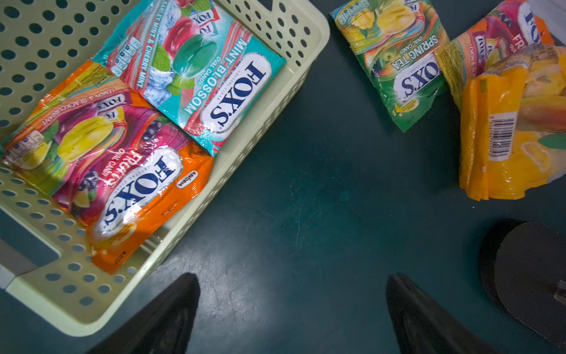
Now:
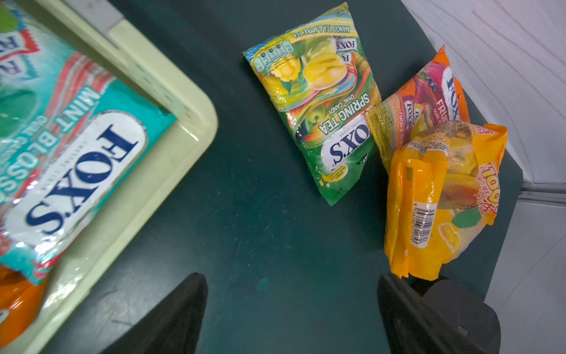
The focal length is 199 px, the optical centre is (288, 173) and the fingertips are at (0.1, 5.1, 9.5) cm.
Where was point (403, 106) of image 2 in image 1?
[474, 41]
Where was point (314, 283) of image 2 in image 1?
[389, 204]
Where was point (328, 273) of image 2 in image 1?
[401, 197]
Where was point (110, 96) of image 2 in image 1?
[252, 44]
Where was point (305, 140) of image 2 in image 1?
[380, 74]
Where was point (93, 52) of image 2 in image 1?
[240, 21]
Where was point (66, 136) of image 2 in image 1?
[230, 67]
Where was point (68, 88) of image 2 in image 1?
[231, 39]
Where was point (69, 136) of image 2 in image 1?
[231, 67]
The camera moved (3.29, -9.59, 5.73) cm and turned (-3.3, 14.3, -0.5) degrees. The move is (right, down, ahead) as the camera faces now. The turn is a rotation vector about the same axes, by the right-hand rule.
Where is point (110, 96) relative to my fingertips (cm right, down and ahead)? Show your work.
Match in image 1: (252, 44)
Lens distortion: small
With the camera's turn undone = (252, 44) rotated by (3.3, -14.3, 0.5) degrees = (196, 15)
Disparity in x = 196 - 110 = 86 px
Pixels from centre = 196 - 288 = -92 px
Depth = (focal length × move right - pixels from centre × move ahead) / disparity = (199 × 3.29 - (-92) × 5.73) / 86 = (654.71 - (-527.16)) / 86 = 1181.87 / 86 = 13.7 cm
Right of the camera ≈ -12.3 cm
Down from the camera ≈ -4.9 cm
From the fingertips = (right, down, depth) - fingertips = (-12.3, -4.9, 13.7) - (0.1, 5.1, 9.5) = (-12.4, -10.0, 4.2) cm
Between the fingers? no
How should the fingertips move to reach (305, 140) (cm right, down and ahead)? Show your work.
Match in image 1: (380, 74)
Lens distortion: small, but non-square pixels can throw off triangulation
Depth by eye ≈ 20.2 cm
Right of the camera ≈ 1.7 cm
Down from the camera ≈ -3.1 cm
From the fingertips = (right, down, depth) - fingertips = (1.7, -3.1, 20.2) - (0.1, 5.1, 9.5) = (1.6, -8.2, 10.7) cm
Between the fingers? no
